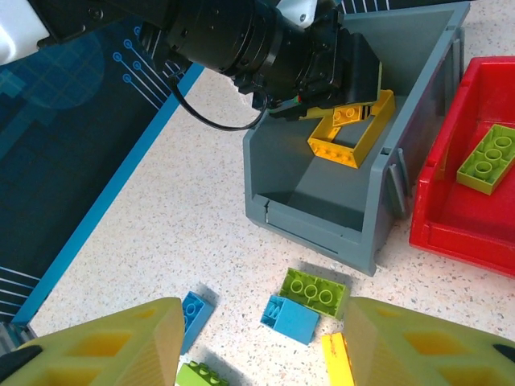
> To get the gray bin at x=336, y=209 out of the picture by the shortest sideways route, do I slide it left or right?
right
> From the camera's view, to sweep the lime green brick at x=324, y=297 away from the gripper, do you sweep to the right?
yes
